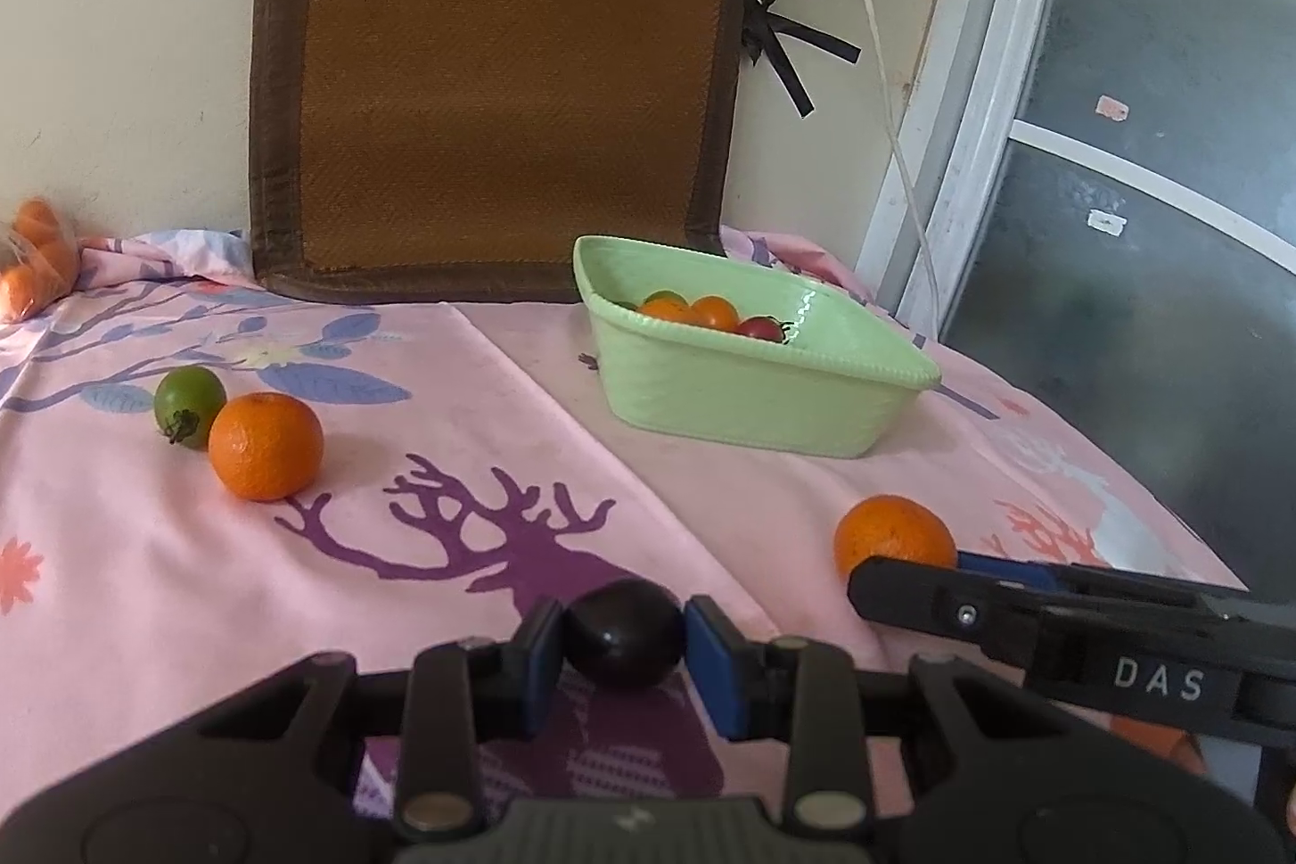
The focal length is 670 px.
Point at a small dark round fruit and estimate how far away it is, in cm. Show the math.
Position in the image: (622, 653)
Edges: (621, 578), (626, 690)
Size in the image = sqrt((626 - 621)^2 + (690 - 578)^2) = 112 px
Physical size: about 2.5 cm
Depth = focal length * physical size / size in the image = 670 * 2.5 / 112 = 15.0 cm
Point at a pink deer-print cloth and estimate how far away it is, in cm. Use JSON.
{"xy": [456, 557], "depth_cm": 18.8}
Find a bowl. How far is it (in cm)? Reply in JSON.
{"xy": [750, 398], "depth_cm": 27.3}
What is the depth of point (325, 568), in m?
0.170
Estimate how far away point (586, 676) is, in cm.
14.6
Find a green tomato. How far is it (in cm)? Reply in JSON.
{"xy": [189, 394], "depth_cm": 18.8}
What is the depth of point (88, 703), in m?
0.107
